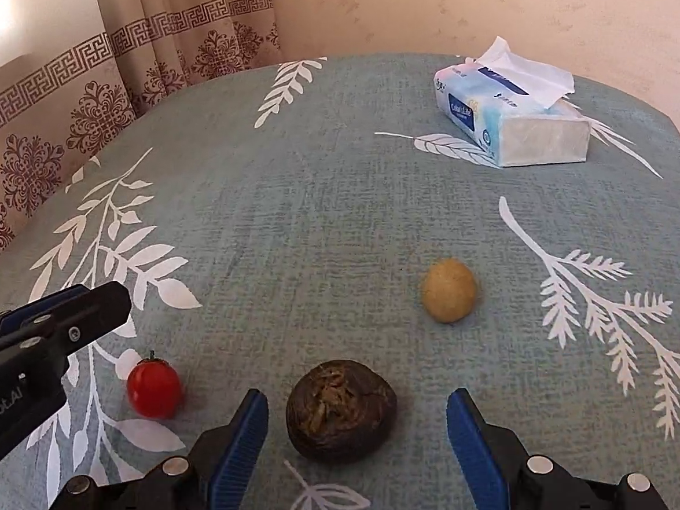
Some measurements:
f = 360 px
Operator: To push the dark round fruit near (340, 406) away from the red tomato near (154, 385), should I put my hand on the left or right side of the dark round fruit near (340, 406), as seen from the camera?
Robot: left
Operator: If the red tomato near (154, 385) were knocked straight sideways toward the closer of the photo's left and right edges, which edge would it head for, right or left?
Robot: left
